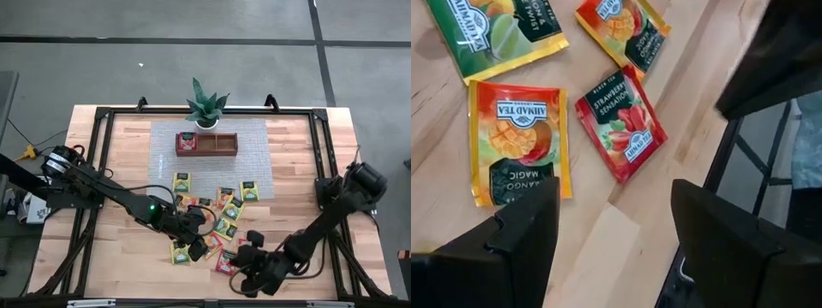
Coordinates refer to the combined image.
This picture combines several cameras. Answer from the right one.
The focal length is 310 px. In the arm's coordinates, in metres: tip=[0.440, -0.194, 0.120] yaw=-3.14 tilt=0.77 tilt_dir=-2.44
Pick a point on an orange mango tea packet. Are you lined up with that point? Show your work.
Orange mango tea packet: pixel (518, 138)
Going straight down, the gripper lands at: (513, 187)
Gap right in the picture ≈ 0.001 m
Gap up in the picture ≈ 0.030 m
Picture right, in the arm's axes = (cos(yaw), sin(yaw)) = (cos(-3.14), sin(-3.14)) = (-1.000, -0.002)
Picture up, in the arm's axes = (-sin(yaw), cos(yaw)) = (0.002, -1.000)
Move = gap right × picture right + gap up × picture up = 0.001 × (-1.000, -0.002) + 0.030 × (0.002, -1.000) = (-0.001, -0.030) m
Target = tip + move = (0.440, -0.194) + (-0.001, -0.030) = (0.439, -0.224) m
Distance to move = √((-0.001)² + (-0.030)²) = 0.030 m
Lined up (within 0.02 m)? 0.030 ≥ 0.02, so no
